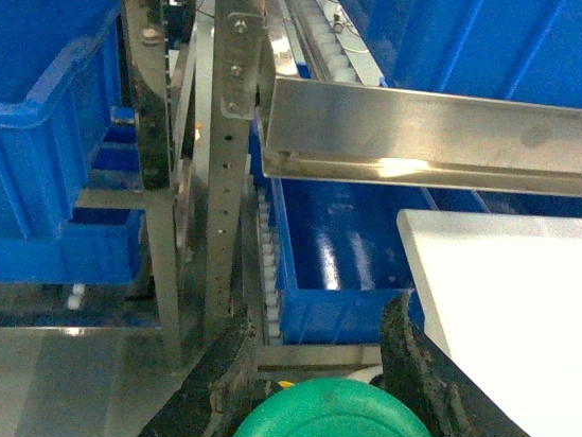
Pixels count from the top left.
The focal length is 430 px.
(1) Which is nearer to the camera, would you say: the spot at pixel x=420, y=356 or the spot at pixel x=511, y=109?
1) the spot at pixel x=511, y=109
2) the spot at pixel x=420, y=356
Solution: 2
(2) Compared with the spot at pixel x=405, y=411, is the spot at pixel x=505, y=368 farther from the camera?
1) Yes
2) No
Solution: 1
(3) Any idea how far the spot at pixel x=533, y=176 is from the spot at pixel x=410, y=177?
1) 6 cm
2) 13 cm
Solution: 2
